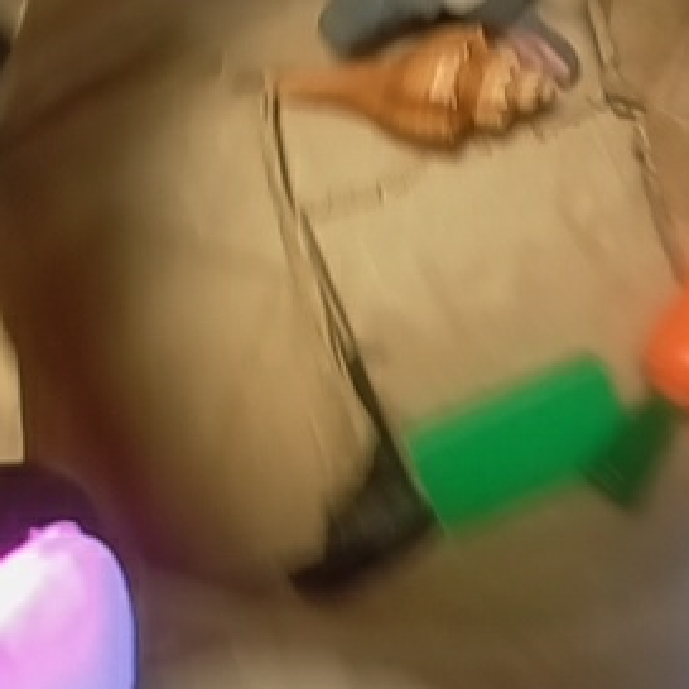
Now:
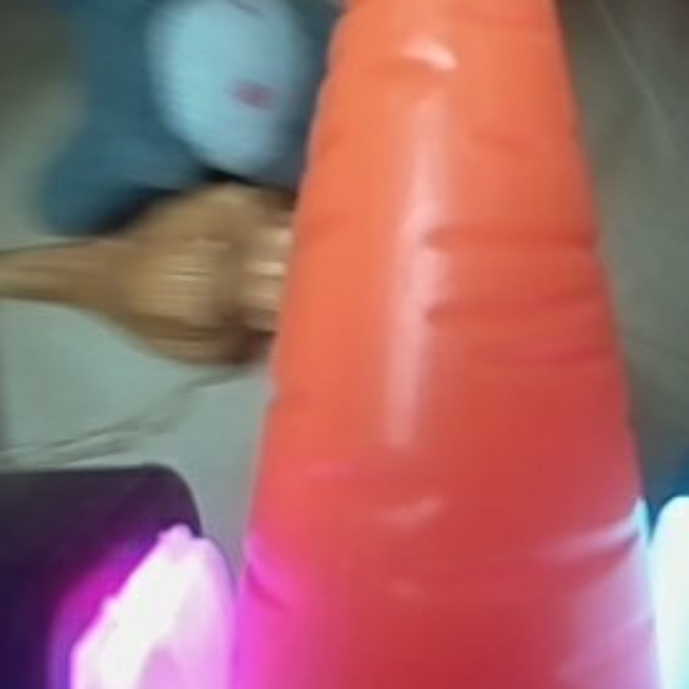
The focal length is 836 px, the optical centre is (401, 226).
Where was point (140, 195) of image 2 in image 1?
[393, 29]
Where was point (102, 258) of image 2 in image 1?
[365, 73]
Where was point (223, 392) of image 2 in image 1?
[440, 160]
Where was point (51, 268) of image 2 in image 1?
[329, 78]
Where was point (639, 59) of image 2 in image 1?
out of view
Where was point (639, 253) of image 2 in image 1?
out of view
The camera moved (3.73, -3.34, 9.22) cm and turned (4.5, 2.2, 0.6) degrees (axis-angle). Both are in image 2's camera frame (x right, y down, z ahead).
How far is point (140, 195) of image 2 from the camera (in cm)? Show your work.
Same point in image 1: (393, 29)
Lens distortion: small
Without the rotation = (393, 29) rotated by (-4.5, -2.2, -0.6) degrees = (360, 97)
Disparity in x = 360 - 140 = 220 px
Pixels from centre = 360 - 401 = -41 px
Depth = (focal length · move right - pixels from centre · move ahead) / disparity = (836 · 3.73 - (-41) · 9.22) / 220 = (3118.28 - (-378.02)) / 220 = 3496.3 / 220 = 15.9 cm
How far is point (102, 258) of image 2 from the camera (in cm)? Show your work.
Same point in image 1: (365, 73)
Lens distortion: small
Without the rotation = (365, 73) rotated by (-4.5, -2.2, -0.6) degrees = (332, 140)
Disparity in x = 332 - 102 = 230 px
Pixels from centre = 332 - 401 = -69 px
Depth = (focal length · move right - pixels from centre · move ahead) / disparity = (836 · 3.73 - (-69) · 9.22) / 230 = (3118.28 - (-636.18)) / 230 = 3754.46 / 230 = 16.3 cm
